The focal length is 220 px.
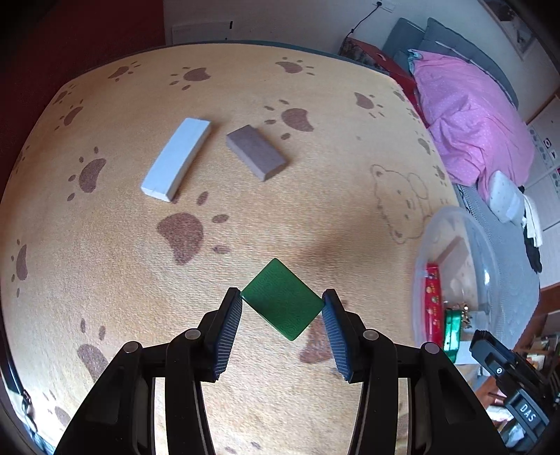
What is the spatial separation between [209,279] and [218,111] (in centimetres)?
18.5

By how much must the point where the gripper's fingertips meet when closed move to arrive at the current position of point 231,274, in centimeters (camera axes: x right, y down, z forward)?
(-3.9, -0.5, 3.6)

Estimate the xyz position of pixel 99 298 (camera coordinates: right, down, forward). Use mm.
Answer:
(-159, 53, 134)

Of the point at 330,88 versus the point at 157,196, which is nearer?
the point at 157,196

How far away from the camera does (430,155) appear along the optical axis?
0.277 metres

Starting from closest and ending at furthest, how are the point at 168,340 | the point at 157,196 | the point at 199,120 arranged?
the point at 168,340
the point at 157,196
the point at 199,120

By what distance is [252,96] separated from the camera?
0.745ft

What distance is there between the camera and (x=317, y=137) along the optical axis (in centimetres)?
22.6

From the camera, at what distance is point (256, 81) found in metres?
0.239

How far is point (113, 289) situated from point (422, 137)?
473 mm

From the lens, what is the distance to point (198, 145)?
0.186 m

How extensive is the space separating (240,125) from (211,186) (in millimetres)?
82

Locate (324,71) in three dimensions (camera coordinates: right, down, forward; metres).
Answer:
(0.074, -0.283, 0.282)

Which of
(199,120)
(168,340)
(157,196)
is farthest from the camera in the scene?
(199,120)

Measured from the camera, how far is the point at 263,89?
0.772ft

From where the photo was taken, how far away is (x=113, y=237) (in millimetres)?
152

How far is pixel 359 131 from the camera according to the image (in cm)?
24.6

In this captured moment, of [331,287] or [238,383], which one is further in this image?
[331,287]

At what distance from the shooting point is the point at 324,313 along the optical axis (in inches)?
4.46

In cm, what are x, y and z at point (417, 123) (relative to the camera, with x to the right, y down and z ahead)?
(25.6, -21.4, 30.1)

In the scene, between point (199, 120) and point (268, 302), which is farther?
point (199, 120)

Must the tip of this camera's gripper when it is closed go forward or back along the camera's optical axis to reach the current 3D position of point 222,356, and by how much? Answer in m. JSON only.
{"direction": "back", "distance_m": 0.054}

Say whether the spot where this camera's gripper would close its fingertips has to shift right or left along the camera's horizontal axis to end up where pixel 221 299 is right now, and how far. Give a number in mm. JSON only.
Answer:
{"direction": "left", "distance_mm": 46}

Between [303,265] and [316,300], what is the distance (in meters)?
0.067

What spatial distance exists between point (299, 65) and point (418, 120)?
0.796 feet

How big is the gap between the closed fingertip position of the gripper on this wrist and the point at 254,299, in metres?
0.023

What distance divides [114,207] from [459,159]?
49.65 inches
